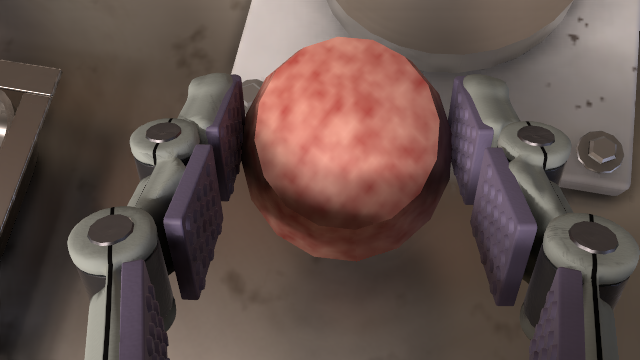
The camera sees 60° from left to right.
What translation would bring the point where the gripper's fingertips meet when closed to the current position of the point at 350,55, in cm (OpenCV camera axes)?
(0.1, -2.1, -0.7)

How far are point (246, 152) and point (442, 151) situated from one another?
0.050m

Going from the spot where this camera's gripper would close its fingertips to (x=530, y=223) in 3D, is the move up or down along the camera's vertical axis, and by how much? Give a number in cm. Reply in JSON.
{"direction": "down", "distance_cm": 1.7}

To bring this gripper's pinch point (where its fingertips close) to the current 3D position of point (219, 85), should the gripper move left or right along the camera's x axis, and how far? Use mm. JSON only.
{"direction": "left", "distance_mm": 32}

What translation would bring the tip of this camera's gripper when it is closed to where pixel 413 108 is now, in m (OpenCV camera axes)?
(0.015, -0.007, -0.010)

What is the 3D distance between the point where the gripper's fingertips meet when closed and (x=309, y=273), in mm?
113

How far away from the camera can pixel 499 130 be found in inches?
4.87

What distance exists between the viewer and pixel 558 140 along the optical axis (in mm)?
117

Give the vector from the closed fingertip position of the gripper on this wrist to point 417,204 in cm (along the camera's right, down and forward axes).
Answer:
(1.7, 1.5, -0.7)

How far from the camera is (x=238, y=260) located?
0.805 ft

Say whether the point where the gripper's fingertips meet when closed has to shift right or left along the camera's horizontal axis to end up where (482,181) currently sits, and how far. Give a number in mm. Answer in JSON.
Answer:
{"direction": "right", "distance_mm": 29}

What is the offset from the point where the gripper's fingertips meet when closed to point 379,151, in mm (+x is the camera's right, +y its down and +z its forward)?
(7, 3, -15)

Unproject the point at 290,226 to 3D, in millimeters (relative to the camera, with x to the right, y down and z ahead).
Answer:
(-7, 12, 137)

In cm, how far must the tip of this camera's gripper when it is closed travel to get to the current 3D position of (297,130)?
1.7

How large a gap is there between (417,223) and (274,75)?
52mm

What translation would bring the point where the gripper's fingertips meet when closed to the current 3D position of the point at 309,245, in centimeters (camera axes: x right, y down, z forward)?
(-0.9, 2.6, 0.1)

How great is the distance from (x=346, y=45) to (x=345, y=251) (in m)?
0.051

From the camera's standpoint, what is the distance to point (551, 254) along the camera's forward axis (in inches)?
3.66

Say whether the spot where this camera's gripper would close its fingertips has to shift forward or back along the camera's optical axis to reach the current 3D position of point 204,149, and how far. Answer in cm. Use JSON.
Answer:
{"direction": "back", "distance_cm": 2.2}

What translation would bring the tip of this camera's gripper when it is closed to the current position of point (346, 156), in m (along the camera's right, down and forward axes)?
(-0.001, 0.004, -0.016)
